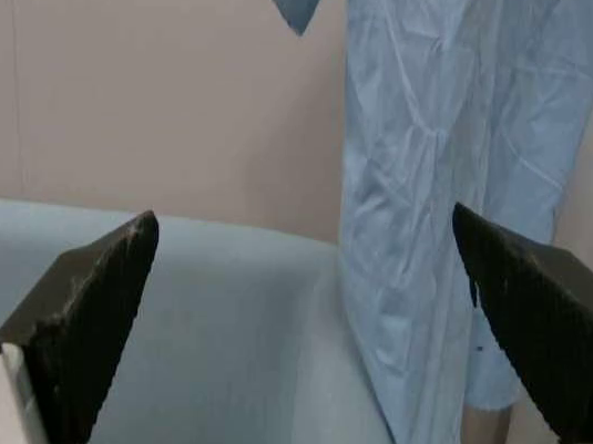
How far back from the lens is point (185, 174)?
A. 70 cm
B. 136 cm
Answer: A
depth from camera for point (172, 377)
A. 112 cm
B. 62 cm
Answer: B
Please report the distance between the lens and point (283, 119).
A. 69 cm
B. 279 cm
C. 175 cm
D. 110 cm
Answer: A
